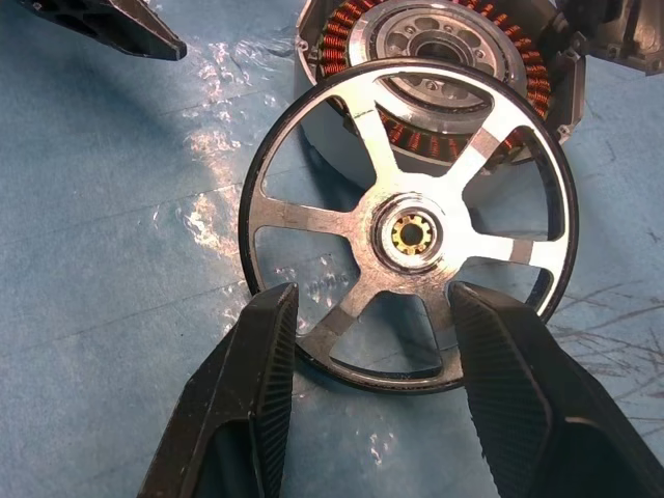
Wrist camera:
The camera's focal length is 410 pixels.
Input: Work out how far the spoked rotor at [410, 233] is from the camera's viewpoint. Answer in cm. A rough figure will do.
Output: Looks like 11 cm.
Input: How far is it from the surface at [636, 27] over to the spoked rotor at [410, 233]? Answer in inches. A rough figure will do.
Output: Estimated: 3 in.
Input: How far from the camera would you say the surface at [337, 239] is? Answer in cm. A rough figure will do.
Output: Roughly 13 cm from the viewpoint.
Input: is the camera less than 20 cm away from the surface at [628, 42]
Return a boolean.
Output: True
